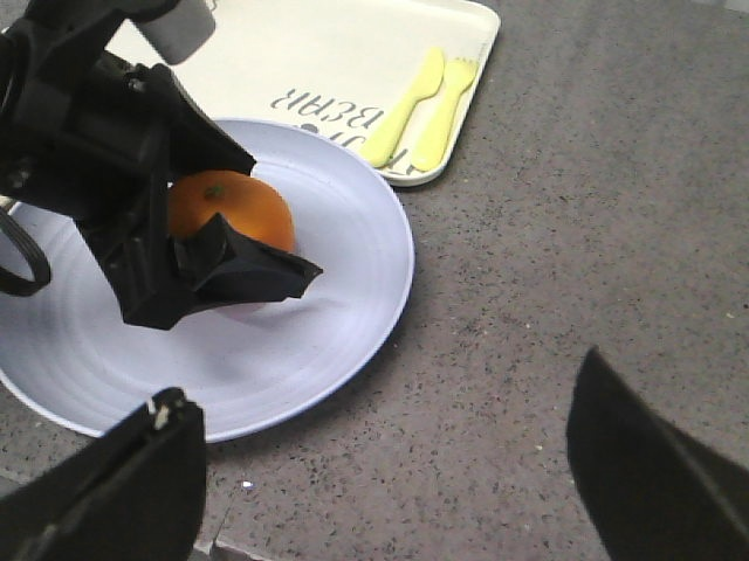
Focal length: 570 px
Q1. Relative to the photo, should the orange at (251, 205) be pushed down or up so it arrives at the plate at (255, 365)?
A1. down

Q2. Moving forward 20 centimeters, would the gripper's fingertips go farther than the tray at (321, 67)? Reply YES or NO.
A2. NO

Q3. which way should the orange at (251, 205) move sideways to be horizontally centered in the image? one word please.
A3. right

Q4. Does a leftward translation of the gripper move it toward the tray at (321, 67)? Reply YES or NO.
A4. YES

